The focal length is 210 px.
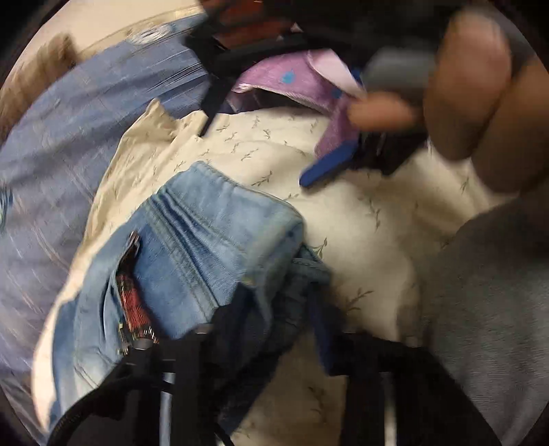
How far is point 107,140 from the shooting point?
36.9 centimetres

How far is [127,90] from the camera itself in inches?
14.78

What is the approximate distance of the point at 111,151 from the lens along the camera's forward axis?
37.7 cm

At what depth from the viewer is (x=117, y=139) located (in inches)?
15.10

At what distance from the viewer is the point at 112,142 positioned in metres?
0.377
